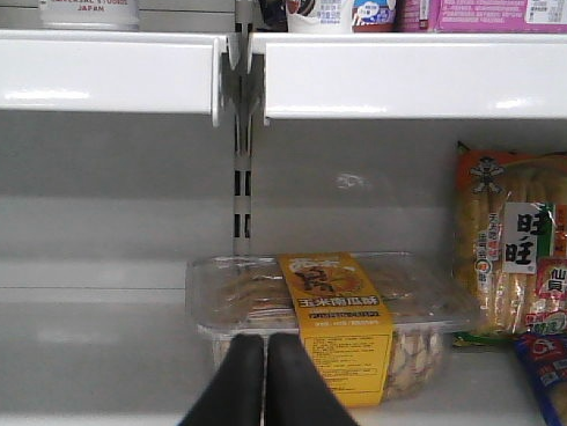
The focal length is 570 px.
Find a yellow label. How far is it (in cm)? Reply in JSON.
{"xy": [331, 314], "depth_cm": 44.3}
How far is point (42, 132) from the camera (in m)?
0.593
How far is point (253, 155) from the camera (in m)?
0.603
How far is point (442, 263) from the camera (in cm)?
63.7
